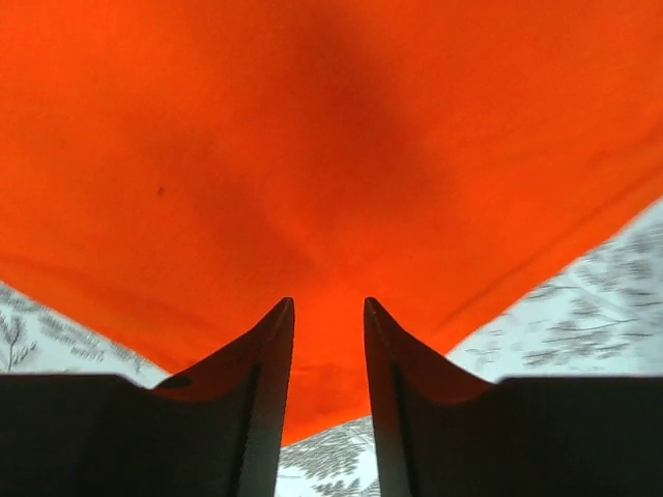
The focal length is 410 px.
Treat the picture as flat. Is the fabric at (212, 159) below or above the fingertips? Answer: above
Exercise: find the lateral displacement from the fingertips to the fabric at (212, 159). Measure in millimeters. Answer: 48 mm left
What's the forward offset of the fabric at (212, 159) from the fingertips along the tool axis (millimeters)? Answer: around 57 mm
